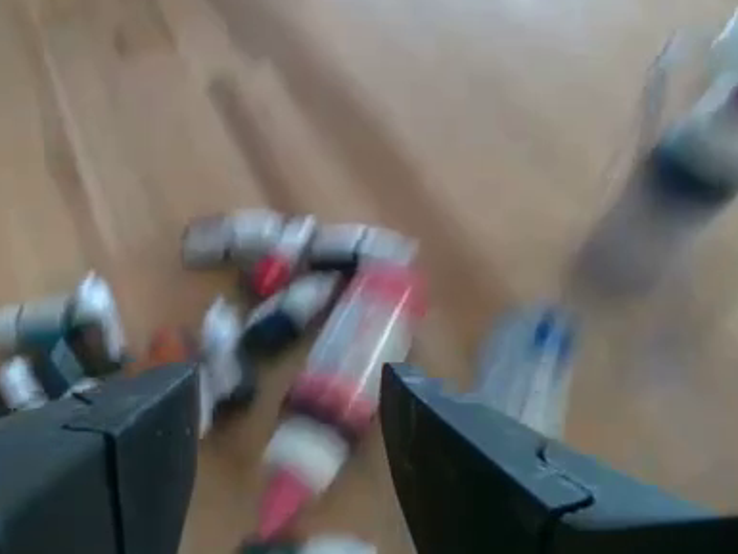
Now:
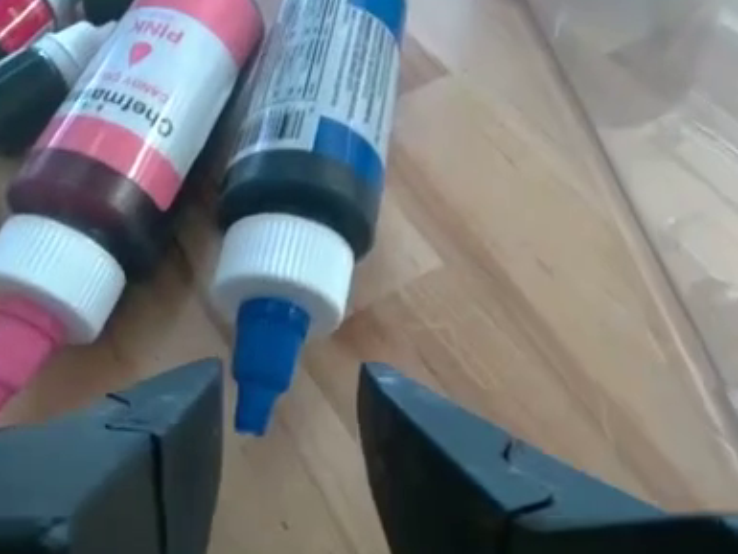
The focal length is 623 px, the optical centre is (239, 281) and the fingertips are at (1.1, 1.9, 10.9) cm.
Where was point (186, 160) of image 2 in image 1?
[377, 385]
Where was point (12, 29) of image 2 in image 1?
[273, 280]
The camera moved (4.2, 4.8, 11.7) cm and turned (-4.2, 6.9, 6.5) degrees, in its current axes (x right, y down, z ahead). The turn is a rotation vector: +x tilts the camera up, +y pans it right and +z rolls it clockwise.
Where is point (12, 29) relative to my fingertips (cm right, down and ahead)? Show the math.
Same point in image 1: (273, 280)
Lens distortion: small
Without the rotation = (273, 280) rotated by (4.2, -6.9, -6.5) degrees = (195, 235)
Disparity in y = 235 - 29 = 206 px
Pixels from centre = 235 - 281 = -46 px
Depth = (focal length * move down - pixels from centre * move ahead) / disparity = (623 * 4.8 - (-46) * 11.7) / 206 = (2990.4 - (-538.2)) / 206 = 3528.6 / 206 = 17.1 cm
Right of the camera = (x - centre x) * depth / focal length = (12 - 239) * 17.1 / 623 = -6.2 cm
Down from the camera = (y - centre y) * depth / focal length = (29 - 281) * 17.1 / 623 = -6.9 cm
Offset = (right, down, depth) - fingertips = (-6.2, -6.9, 17.1) - (1.1, 1.9, 10.9) = (-7.3, -8.8, 6.2) cm
Between the fingers? no
